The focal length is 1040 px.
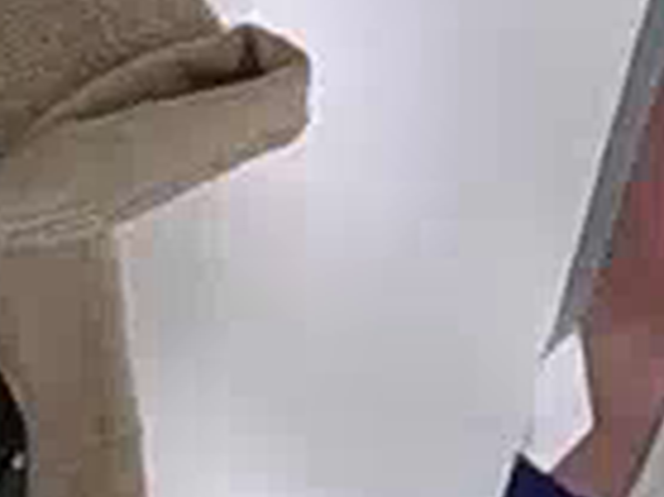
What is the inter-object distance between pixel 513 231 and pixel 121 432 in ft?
0.890

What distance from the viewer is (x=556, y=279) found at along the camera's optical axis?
0.691 meters

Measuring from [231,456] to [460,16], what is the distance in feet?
0.840

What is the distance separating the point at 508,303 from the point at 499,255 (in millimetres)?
57

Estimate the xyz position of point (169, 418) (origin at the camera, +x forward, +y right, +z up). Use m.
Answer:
(0.493, -0.077, -0.080)

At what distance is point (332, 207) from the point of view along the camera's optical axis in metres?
0.482

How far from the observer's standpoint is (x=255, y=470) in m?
0.574

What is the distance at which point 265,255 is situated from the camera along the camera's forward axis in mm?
471

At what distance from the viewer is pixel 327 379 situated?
22.43 inches

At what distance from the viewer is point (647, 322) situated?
3394mm

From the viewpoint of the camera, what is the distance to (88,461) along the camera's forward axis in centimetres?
44.7

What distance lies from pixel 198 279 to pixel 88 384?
0.212 feet

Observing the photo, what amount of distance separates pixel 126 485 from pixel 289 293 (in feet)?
0.379

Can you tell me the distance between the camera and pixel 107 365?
42.6 centimetres

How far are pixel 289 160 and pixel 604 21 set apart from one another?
0.210m

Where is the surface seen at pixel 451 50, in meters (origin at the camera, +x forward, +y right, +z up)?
(0.474, 0.055, 0.091)

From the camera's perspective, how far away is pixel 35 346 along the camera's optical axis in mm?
394

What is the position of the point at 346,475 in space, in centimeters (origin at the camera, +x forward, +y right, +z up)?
(64.9, 0.9, -14.1)
